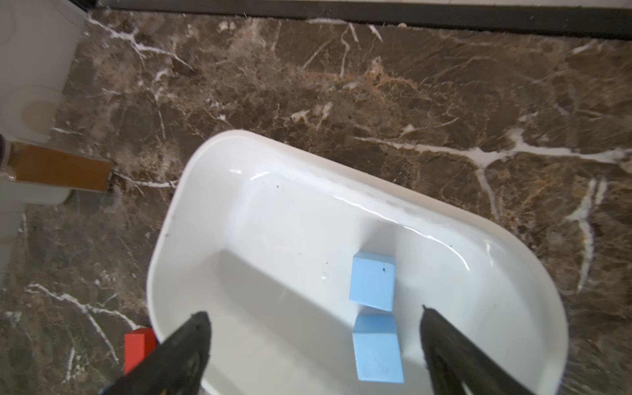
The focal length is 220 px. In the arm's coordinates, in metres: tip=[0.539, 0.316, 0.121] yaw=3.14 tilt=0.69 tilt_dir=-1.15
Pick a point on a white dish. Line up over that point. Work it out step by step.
White dish: pixel (218, 170)
Going straight down, the gripper lands at: (347, 286)
Error right in the picture ≈ -0.105 m
Error up in the picture ≈ 0.084 m
Picture right, in the arm's axes = (cos(yaw), sin(yaw)) = (cos(3.14), sin(3.14)) = (-1.000, 0.002)
Picture up, in the arm's axes = (-sin(yaw), cos(yaw)) = (-0.002, -1.000)
Move = error right × picture right + error up × picture up = -0.105 × (-1.000, 0.002) + 0.084 × (-0.002, -1.000) = (0.105, -0.084) m
Target = tip + move = (0.539, 0.316) + (0.105, -0.084) = (0.644, 0.232) m
Length of the move = √(0.105² + (-0.084)²) = 0.134 m
Lined up before moving (within 0.02 m)? 0.134 ≥ 0.02, so no
